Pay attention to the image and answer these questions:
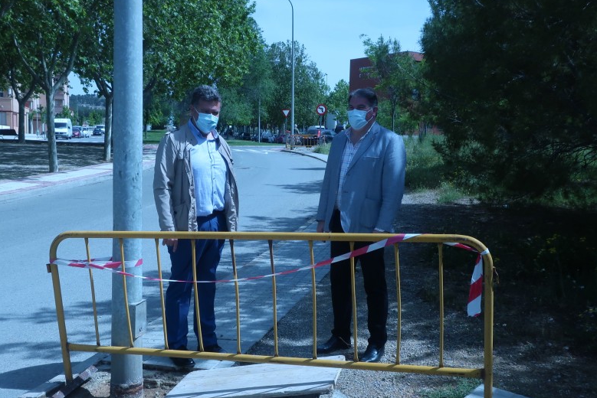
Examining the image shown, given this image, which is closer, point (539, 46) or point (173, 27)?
point (539, 46)

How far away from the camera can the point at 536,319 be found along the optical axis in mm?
6067

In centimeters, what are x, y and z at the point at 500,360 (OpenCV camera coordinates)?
(149, 119, 508)

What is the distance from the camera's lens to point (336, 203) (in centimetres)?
506

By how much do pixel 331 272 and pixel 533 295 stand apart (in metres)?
2.68

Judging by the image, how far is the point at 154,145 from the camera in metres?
48.5

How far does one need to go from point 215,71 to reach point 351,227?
94.1 feet

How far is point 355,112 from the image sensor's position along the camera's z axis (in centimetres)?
502

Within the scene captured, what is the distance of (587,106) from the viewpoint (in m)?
6.65

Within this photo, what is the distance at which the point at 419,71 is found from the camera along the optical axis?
11799 millimetres

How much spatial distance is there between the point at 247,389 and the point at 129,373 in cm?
84

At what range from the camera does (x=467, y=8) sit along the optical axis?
8.32m

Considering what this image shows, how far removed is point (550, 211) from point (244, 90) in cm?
6061

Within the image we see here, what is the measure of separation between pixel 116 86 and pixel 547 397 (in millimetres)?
3382

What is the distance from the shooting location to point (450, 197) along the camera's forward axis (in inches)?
563

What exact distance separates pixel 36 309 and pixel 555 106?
5597 mm

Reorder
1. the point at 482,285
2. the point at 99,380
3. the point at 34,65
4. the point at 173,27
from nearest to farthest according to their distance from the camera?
the point at 482,285 < the point at 99,380 < the point at 173,27 < the point at 34,65

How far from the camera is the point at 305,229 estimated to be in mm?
11638

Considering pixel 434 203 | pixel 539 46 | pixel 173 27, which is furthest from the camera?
pixel 173 27

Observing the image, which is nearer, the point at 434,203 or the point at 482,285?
the point at 482,285

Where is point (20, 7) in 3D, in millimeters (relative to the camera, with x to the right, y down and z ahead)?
(-7104, -4894, 17871)

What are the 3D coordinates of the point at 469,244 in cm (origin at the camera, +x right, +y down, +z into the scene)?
(100, 27, 408)

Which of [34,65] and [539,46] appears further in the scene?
[34,65]
